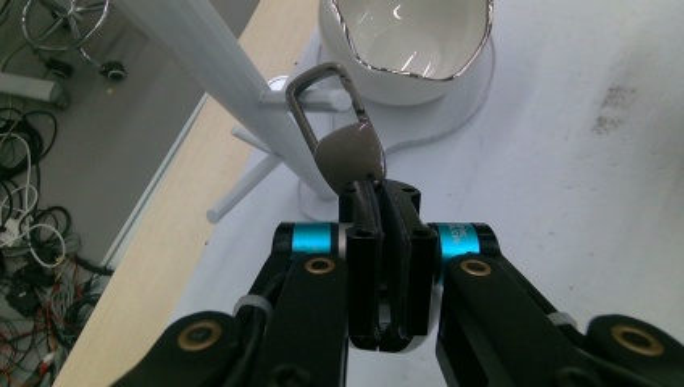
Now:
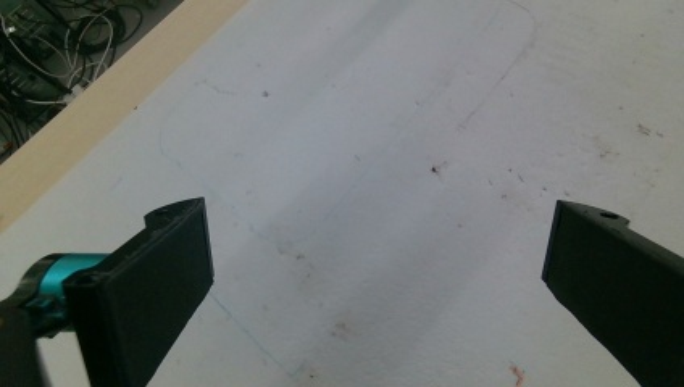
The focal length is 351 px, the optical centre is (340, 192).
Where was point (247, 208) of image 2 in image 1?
out of view
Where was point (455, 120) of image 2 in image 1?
out of view
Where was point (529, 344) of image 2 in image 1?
out of view
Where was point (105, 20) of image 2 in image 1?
[14, 135]
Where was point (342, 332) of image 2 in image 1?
out of view
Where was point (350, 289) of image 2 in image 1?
out of view
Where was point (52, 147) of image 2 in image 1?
out of view
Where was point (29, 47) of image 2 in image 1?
out of view
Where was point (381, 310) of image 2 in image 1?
out of view
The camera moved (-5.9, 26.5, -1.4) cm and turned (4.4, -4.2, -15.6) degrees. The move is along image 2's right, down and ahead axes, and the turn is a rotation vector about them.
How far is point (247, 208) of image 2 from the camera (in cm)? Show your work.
Match in image 1: out of view, so can't triangulate
Depth: about 26.1 cm
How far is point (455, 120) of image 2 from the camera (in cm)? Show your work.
Match in image 1: out of view, so can't triangulate
Depth: about 26.3 cm
